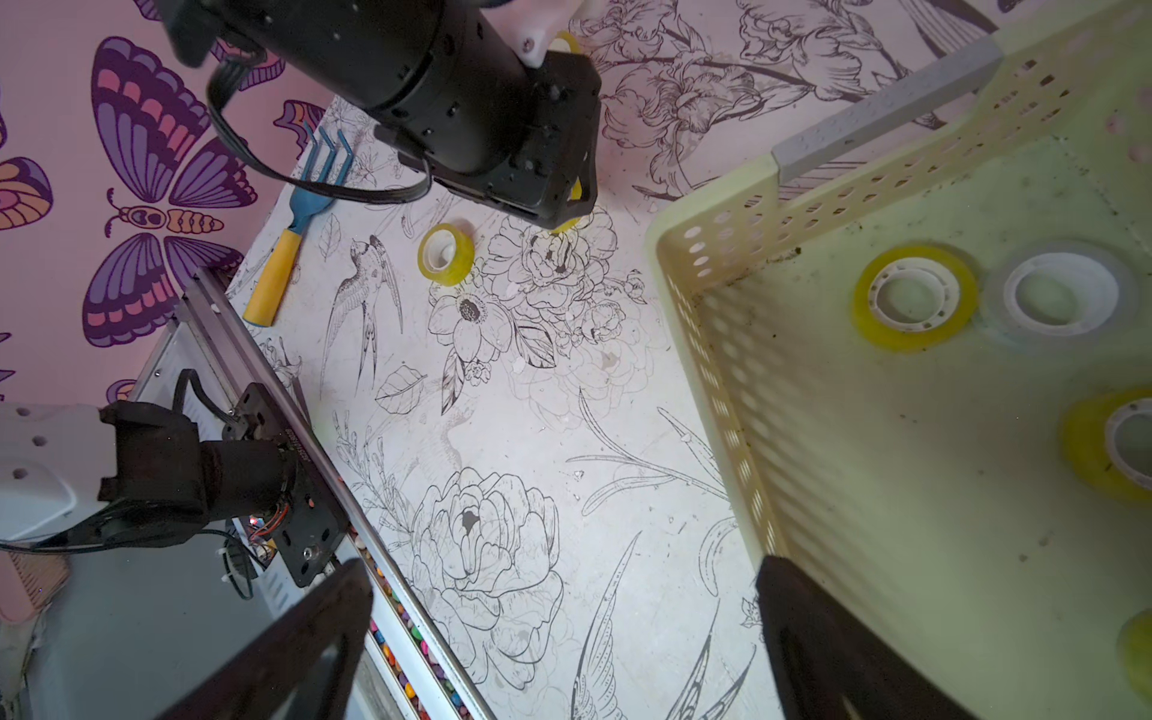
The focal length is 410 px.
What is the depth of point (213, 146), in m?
0.47
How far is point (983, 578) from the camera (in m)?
0.19
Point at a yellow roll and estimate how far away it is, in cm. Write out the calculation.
Position in the image: (910, 340)
Edges: (904, 246), (922, 349)
Size in pixels = sqrt((922 - 904)**2 + (349 - 246)**2) = 105 px
Physical size ~ 5.0 cm
Depth = focal length * physical size / size in pixels = 410 * 5.0 / 105 = 19.5 cm
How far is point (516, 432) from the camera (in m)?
0.30
